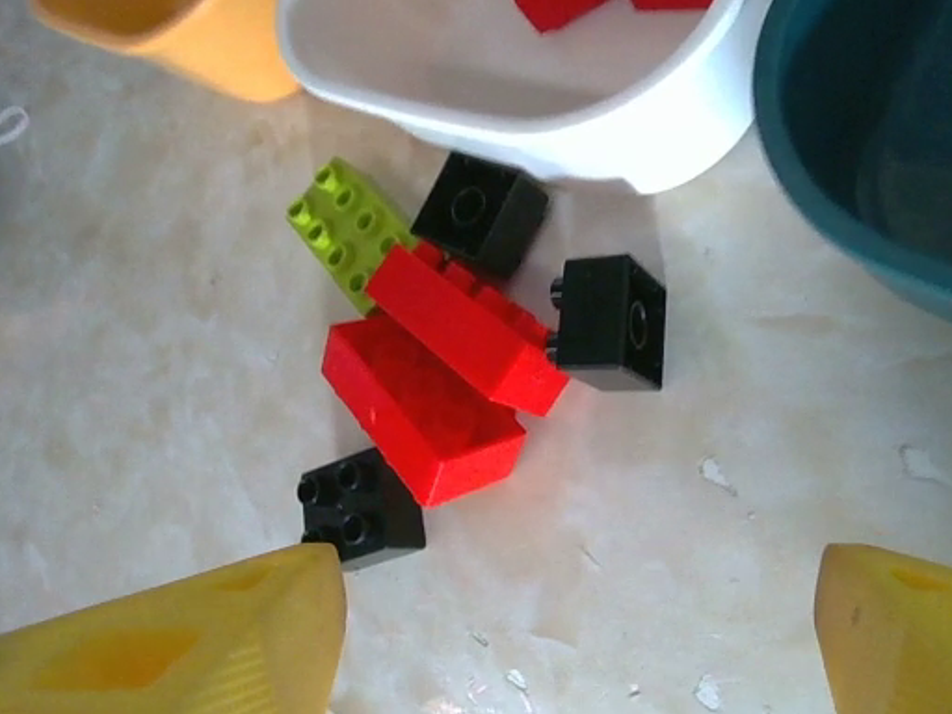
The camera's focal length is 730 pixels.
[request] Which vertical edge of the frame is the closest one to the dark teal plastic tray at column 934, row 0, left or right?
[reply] right
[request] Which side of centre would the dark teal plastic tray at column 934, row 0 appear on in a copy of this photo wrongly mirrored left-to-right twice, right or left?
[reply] right
